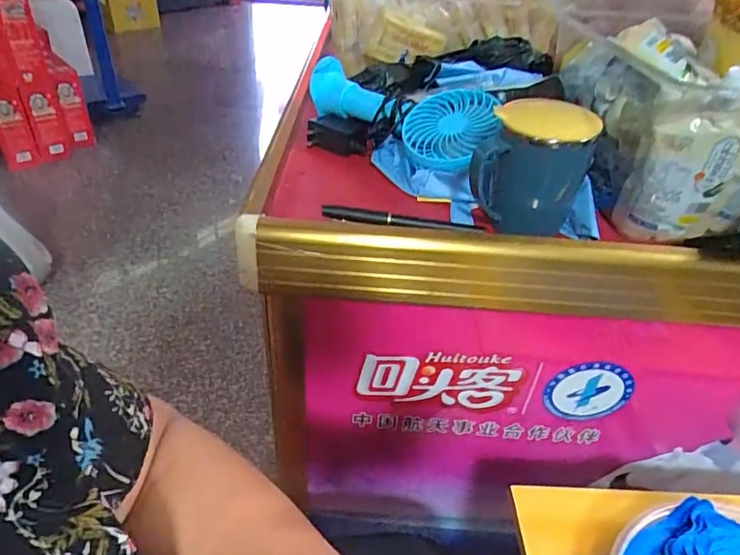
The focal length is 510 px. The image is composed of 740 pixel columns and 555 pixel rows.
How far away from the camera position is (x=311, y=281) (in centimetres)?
43.1

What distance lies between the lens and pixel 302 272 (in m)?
0.425

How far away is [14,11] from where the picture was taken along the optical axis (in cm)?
142.7

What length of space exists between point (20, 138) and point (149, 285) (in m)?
0.736

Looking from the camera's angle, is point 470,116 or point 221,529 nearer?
point 221,529

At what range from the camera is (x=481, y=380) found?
52.7 cm

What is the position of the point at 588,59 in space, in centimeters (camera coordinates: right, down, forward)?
(22.3, -22.2, 52.5)

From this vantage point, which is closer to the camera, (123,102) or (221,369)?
(221,369)

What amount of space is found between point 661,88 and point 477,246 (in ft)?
0.612

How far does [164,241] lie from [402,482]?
1.131 metres

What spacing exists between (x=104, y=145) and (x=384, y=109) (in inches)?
66.65

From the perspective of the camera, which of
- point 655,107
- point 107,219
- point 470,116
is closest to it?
point 655,107

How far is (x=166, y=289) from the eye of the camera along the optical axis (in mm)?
1349

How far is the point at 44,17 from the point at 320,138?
1.965 meters

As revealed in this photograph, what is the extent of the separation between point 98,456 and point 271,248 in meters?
0.210

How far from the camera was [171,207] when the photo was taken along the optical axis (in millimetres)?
1614

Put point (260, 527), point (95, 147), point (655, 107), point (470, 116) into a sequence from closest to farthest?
point (260, 527), point (655, 107), point (470, 116), point (95, 147)

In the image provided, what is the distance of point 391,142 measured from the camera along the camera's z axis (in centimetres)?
55.2

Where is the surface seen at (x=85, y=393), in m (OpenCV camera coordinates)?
(-0.128, 0.052, 0.231)

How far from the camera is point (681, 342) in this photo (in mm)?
598

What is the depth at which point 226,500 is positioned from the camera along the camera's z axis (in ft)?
0.850

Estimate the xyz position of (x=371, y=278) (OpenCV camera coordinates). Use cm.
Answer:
(0.1, 0.1, 42.9)

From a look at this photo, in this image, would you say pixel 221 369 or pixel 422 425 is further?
pixel 221 369
